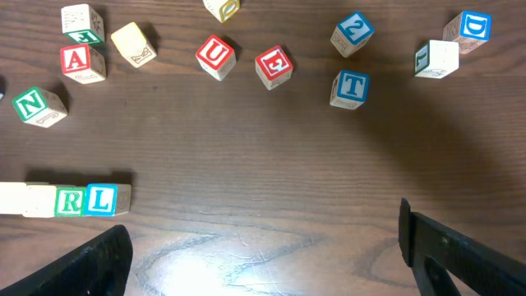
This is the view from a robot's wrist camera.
From the tips of the fingers, how far is it to the plain cube at (437, 54)?
11.4 inches
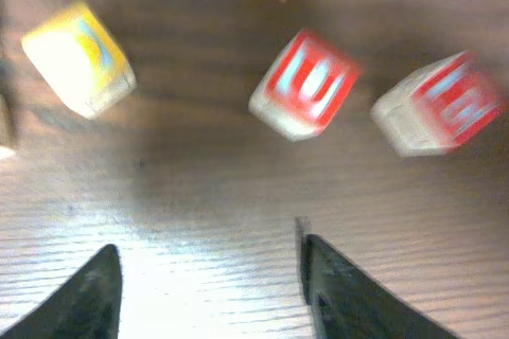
From the tips of the fingers, how far is it to the cube at (300, 93)?
3.1 inches
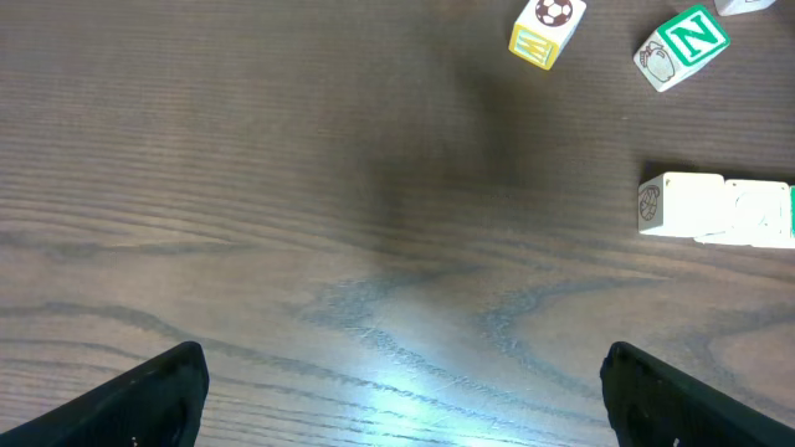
From the tips of the fingers, how far is it to the plain cube at (680, 198)?
7.5 inches
